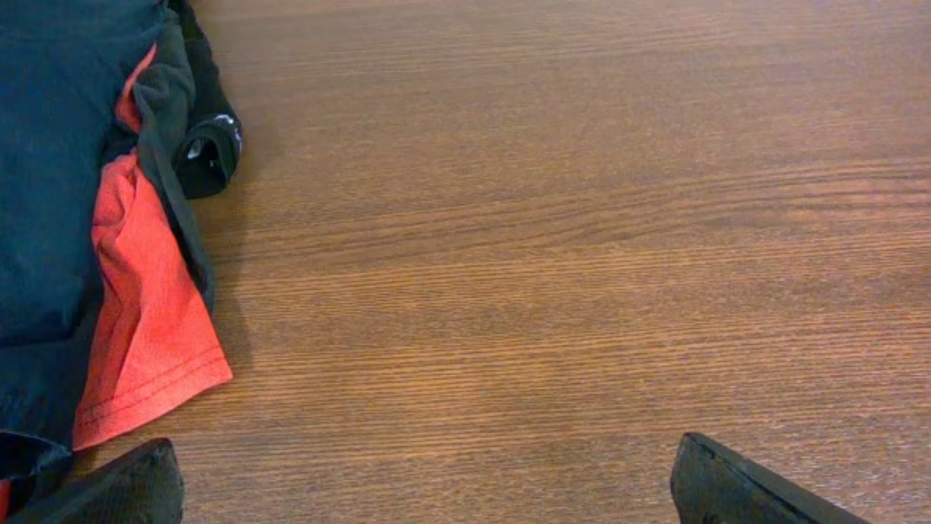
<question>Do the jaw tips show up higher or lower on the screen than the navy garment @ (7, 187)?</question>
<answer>lower</answer>
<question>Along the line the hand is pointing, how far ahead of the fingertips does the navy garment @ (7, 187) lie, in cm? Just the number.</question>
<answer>16.2</answer>
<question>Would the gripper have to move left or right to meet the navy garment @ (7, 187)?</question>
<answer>left</answer>
